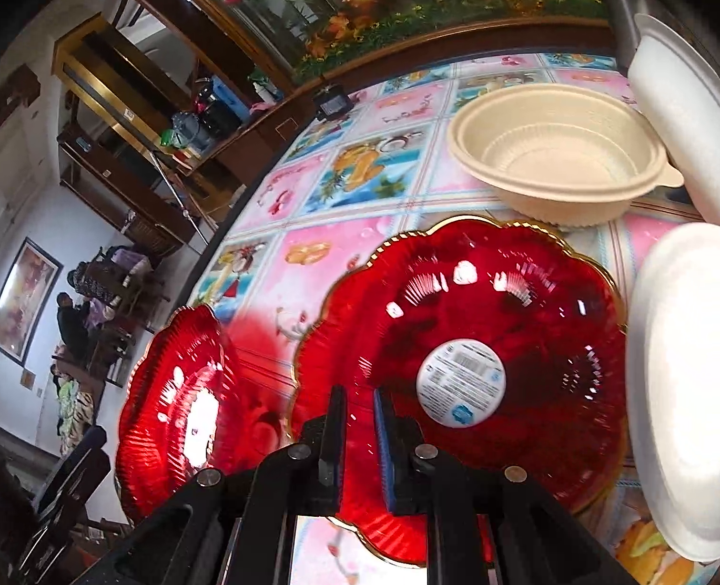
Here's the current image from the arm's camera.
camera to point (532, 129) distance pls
17.7 cm
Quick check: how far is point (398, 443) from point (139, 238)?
448.0 cm
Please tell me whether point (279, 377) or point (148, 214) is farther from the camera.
point (148, 214)
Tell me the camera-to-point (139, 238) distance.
321.4 cm
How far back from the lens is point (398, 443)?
8.2 cm
